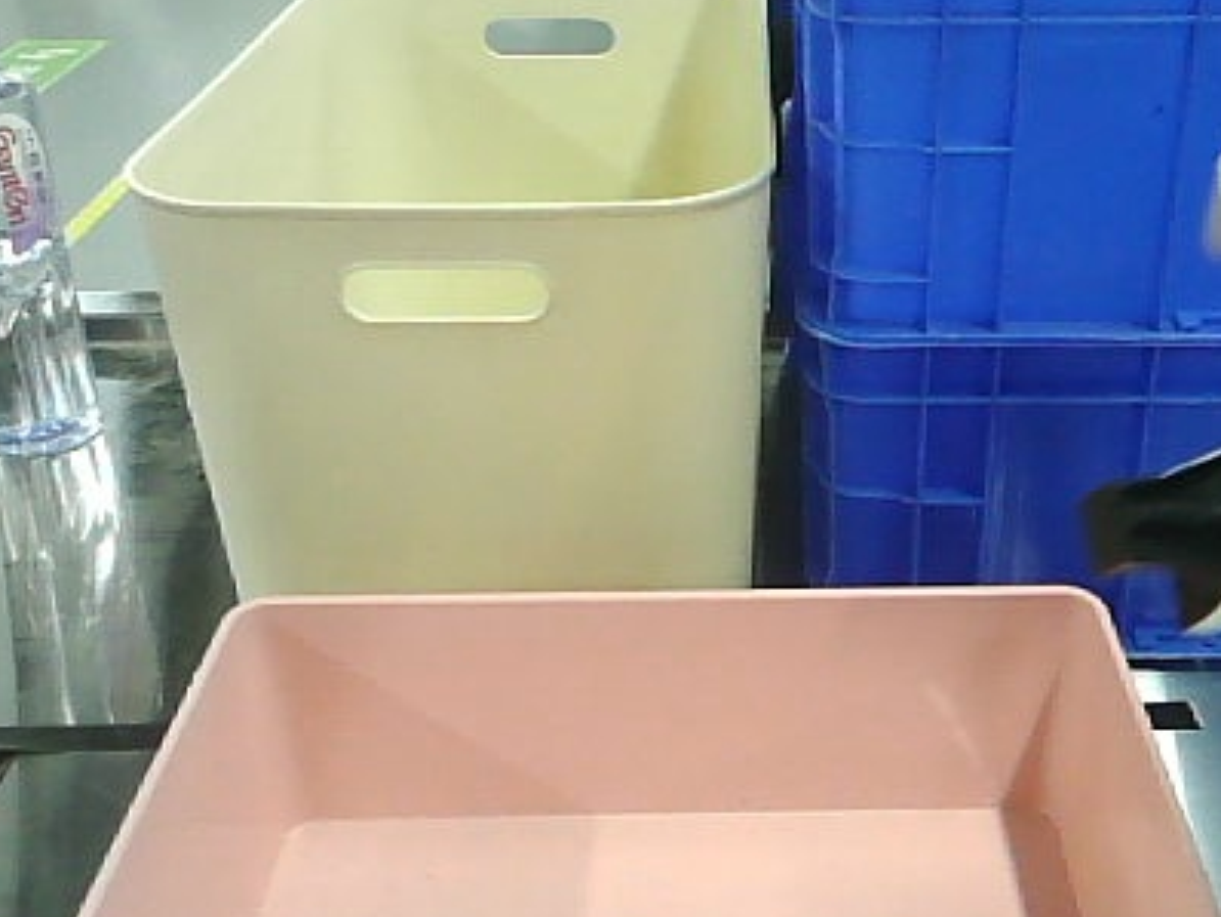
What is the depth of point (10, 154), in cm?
77.8
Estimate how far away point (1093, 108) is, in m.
0.571
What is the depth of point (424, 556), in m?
0.628
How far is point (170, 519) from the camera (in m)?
0.797
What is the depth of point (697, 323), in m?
0.586
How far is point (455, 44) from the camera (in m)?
0.886
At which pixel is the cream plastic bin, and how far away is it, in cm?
(467, 286), 94.8 cm
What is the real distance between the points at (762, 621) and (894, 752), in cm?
7.9
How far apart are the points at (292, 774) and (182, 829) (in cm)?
10.2
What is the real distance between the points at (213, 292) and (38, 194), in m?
0.286
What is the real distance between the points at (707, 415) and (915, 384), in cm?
8.7
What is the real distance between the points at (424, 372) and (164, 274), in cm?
10.8
